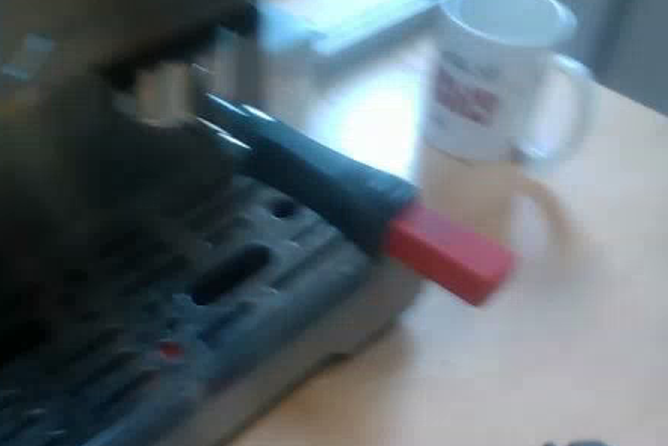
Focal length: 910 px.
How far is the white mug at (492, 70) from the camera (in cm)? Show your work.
True span ≈ 10.0 cm
Endpoints: (438, 61), (594, 88)
Span in pixels = √((594 - 438)² + (88 - 61)²) = 158 px
Depth = focal length × true span / span in pixels = 910 × 10.0 / 158 = 57.6 cm
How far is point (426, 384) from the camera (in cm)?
48.6
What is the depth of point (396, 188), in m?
0.35
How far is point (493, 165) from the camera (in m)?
0.63
